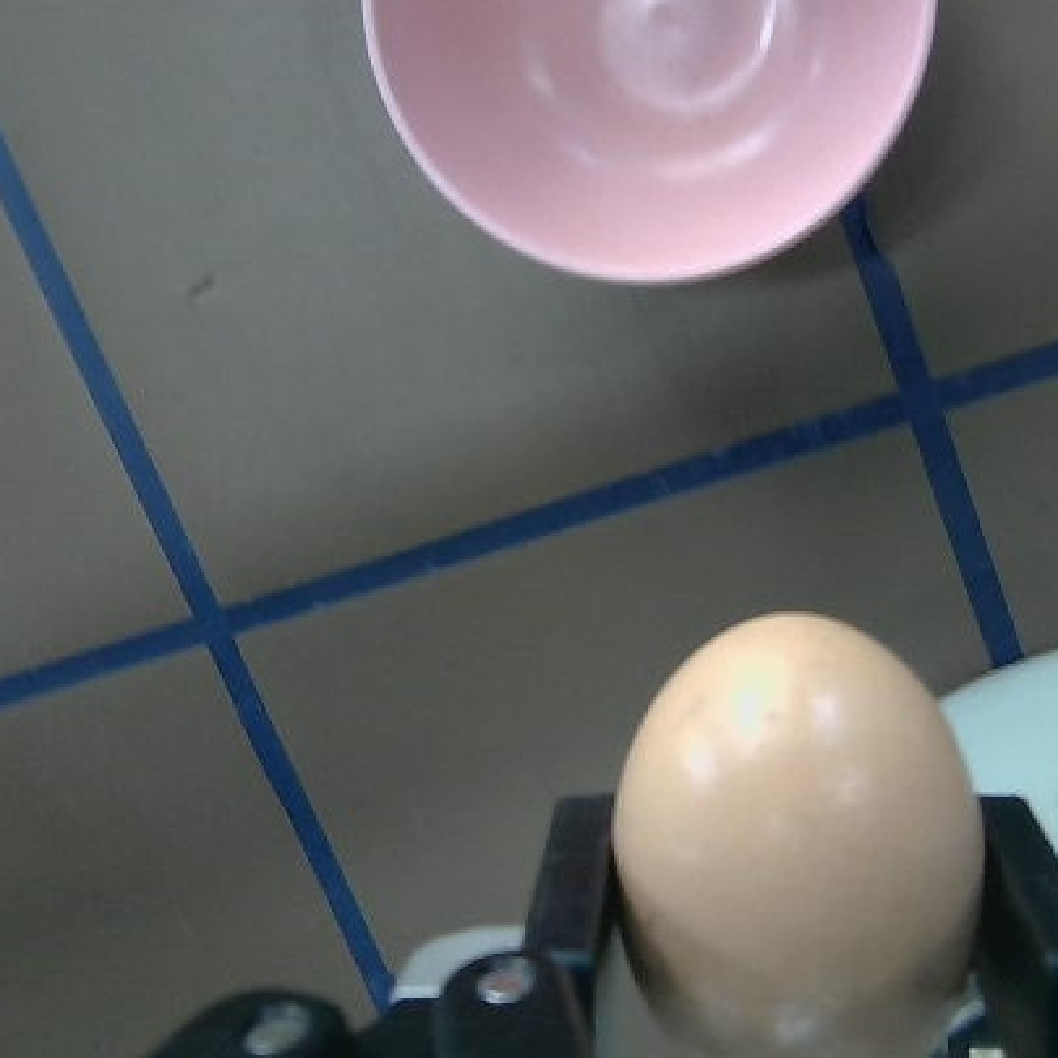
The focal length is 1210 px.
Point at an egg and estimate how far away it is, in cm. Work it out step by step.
Pixel: (798, 811)
Edge pixels: (615, 835), (980, 835)
Apparent span = 980 − 615 = 365 px
Real span ≈ 4.2 cm
Depth = focal length × real span / apparent span = 1210 × 4.2 / 365 = 13.9 cm
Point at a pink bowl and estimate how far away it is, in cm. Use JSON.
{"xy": [651, 14], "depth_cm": 32.6}
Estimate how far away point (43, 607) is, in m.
0.400
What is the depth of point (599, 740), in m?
0.385
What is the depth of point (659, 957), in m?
0.135
